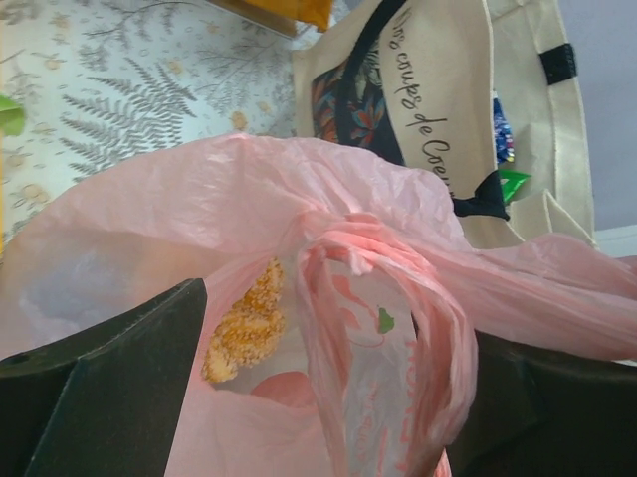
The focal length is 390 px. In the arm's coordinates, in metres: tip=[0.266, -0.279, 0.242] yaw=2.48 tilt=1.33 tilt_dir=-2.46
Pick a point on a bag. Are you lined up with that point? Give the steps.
Bag: at (396, 83)
Going straight down, the gripper lands at: (121, 337)
Offset right in the image ≈ 0.139 m
Offset up in the image ≈ 0.214 m
Image right, in the arm's axes = (cos(yaw), sin(yaw)) = (cos(2.48), sin(2.48)) = (-0.789, 0.614)
Image up, in the arm's axes = (-sin(yaw), cos(yaw)) = (-0.614, -0.789)
Move = offset right × image right + offset up × image up = 0.139 × (-0.789, 0.614) + 0.214 × (-0.614, -0.789) = (-0.241, -0.083) m
Goal = tip + move = (0.266, -0.279) + (-0.241, -0.083) = (0.025, -0.362) m
Distance to move = √((-0.241)² + (-0.083)²) = 0.255 m
Lined up (within 0.02 m)? 0.255 ≥ 0.02, so no
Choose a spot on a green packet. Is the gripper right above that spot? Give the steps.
Green packet: at (512, 179)
Going straight down, the gripper lands at: (121, 337)
Offset right in the image ≈ 0.288 m
Offset up in the image ≈ 0.164 m
Image right, in the arm's axes = (cos(yaw), sin(yaw)) = (cos(2.48), sin(2.48)) = (-0.789, 0.614)
Image up, in the arm's axes = (-sin(yaw), cos(yaw)) = (-0.614, -0.789)
Move = offset right × image right + offset up × image up = 0.288 × (-0.789, 0.614) + 0.164 × (-0.614, -0.789) = (-0.328, 0.047) m
Goal = tip + move = (0.266, -0.279) + (-0.328, 0.047) = (-0.062, -0.232) m
Distance to move = √((-0.328)² + 0.047²) = 0.331 m
Lined up (within 0.02 m)? 0.331 ≥ 0.02, so no
